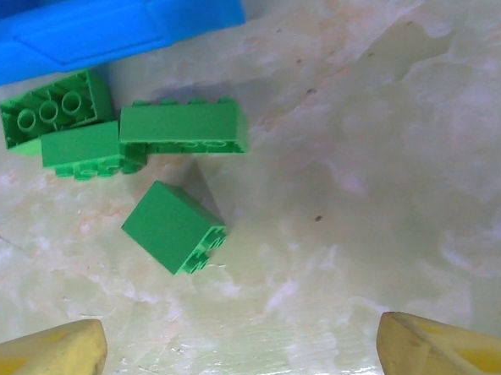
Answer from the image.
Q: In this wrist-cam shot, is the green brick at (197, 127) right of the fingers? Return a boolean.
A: false
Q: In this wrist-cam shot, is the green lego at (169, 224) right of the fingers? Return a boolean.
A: false
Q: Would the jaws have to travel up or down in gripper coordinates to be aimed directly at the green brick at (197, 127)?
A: up
